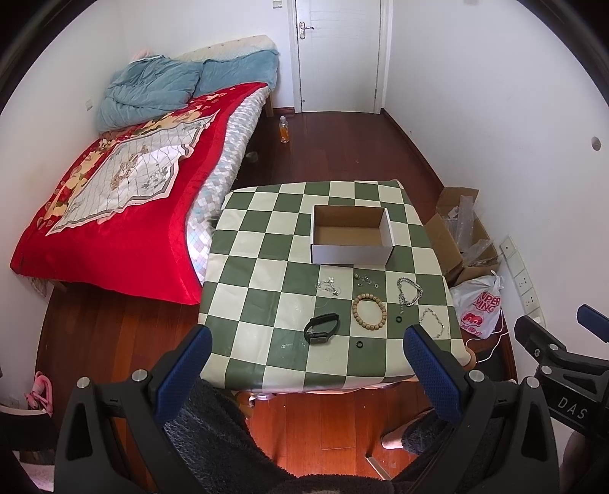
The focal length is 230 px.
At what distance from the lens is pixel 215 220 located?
2.174 feet

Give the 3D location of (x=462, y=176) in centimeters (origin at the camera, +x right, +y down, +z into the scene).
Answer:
(88.8, -46.0, 105.8)

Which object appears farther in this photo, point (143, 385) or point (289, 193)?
point (289, 193)

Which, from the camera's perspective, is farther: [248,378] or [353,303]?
[353,303]

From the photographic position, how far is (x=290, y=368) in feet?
1.326

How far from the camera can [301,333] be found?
1.458 ft

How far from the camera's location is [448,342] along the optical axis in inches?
16.09

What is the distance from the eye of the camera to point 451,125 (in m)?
1.039

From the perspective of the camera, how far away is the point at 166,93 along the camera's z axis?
1.264 metres

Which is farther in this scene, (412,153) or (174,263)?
(412,153)

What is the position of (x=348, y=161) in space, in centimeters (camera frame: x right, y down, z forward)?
(30.6, -69.5, 156.8)

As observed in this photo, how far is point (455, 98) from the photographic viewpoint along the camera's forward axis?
0.915 m

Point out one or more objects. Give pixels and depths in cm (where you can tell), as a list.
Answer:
- white plastic bag [477, 308]: 72.5 cm
- fine necklace [329, 286]
- bottle [284, 130]: 167.3 cm
- black wristband [322, 328]: 44.8 cm
- thick silver chain [409, 290]
- wooden bead bracelet [369, 309]

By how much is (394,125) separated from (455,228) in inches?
57.42

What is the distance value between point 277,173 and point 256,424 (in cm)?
142.7

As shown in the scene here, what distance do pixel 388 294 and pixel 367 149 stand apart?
5.066 feet

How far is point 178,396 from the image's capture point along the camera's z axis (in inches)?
2.72

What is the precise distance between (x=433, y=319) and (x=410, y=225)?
0.893 feet
